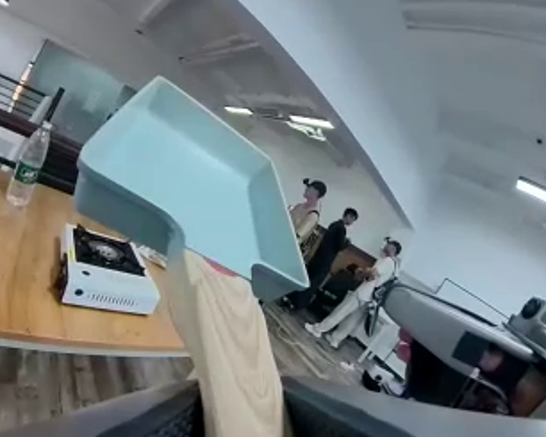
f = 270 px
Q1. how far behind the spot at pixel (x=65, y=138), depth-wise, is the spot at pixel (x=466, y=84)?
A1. Depth difference is 1.37 m.

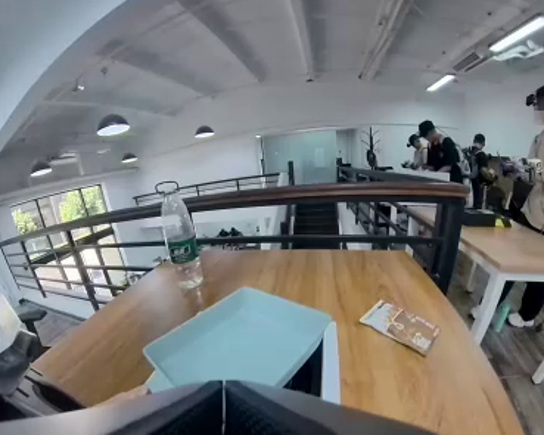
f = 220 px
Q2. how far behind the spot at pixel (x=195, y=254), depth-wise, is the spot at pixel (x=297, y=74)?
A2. Depth difference is 4.75 m.

